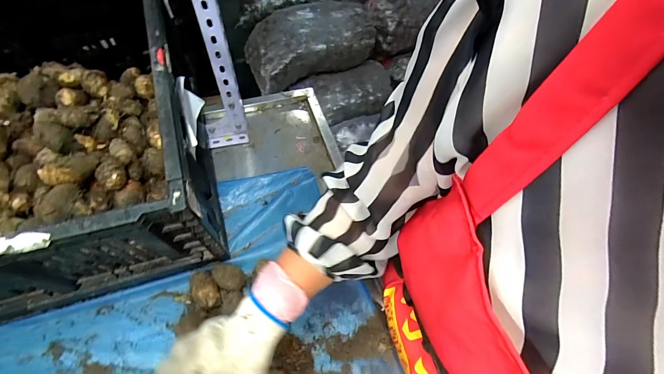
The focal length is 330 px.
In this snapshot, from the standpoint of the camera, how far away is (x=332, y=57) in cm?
135.4

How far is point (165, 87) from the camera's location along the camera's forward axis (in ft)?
1.178

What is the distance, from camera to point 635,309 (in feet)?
0.537

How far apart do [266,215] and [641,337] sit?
0.457 m

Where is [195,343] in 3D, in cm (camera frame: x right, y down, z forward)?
(-14.1, 16.1, 33.1)

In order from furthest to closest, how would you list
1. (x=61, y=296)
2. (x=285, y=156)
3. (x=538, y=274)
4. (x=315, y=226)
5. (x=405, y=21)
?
(x=405, y=21) > (x=285, y=156) > (x=61, y=296) > (x=315, y=226) > (x=538, y=274)

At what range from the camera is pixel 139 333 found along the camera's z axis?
440 mm

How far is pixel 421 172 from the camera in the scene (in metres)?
0.251

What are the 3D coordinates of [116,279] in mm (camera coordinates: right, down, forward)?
(-293, 125, 434)

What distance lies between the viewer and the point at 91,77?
50.8 centimetres

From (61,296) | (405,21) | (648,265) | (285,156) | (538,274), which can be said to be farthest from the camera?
(405,21)

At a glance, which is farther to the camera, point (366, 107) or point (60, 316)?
point (366, 107)

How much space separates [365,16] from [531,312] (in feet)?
4.621

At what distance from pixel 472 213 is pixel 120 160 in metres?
0.466

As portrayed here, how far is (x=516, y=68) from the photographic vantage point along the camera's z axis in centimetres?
15.4

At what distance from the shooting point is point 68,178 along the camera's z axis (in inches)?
16.17

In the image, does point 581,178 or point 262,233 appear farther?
point 262,233

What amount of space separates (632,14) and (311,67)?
1327 millimetres

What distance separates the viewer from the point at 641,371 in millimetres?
166

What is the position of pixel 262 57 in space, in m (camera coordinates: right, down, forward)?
(-0.279, -0.519, 1.301)

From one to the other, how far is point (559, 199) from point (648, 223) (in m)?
0.034

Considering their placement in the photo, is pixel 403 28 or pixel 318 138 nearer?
pixel 318 138

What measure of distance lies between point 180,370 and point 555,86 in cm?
37.5
